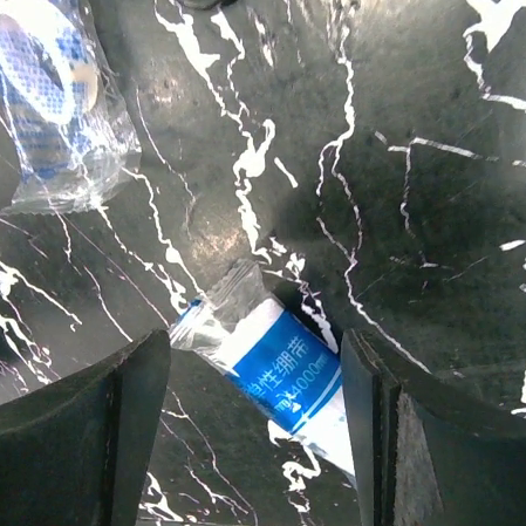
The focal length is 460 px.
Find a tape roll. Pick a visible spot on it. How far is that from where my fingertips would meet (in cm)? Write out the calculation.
Where the fingertips would meet: pixel (254, 337), depth: about 14.9 cm
Tape roll: pixel (22, 26), depth: about 14.4 cm
Forward = object depth - fingertip depth = 14.4 - 14.9 = -0.5 cm
Right of the fingertips: about -7.3 cm
Down from the fingertips: about -9.9 cm
Straight-line distance = sqrt(forward^2 + right^2 + down^2) = sqrt((-0.5)^2 + (-7.3)^2 + (-9.9)^2) = 12.3 cm
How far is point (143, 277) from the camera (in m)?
0.201
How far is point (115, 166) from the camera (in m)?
0.174
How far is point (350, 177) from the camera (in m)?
0.146
